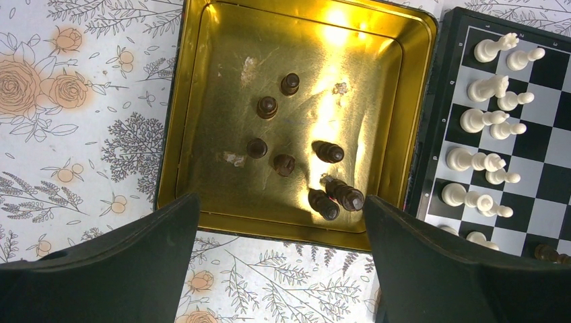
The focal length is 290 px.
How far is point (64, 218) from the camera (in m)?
0.23
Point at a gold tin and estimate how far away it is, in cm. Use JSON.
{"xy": [355, 44], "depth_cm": 23.6}
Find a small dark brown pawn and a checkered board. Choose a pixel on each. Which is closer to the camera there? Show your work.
Small dark brown pawn: pixel (322, 204), depth ≈ 21.1 cm
Checkered board: pixel (534, 151), depth ≈ 24.6 cm
Compare the depths: 21.1 < 24.6
Closer to the camera: small dark brown pawn
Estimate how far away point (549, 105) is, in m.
0.24
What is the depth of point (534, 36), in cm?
24.0
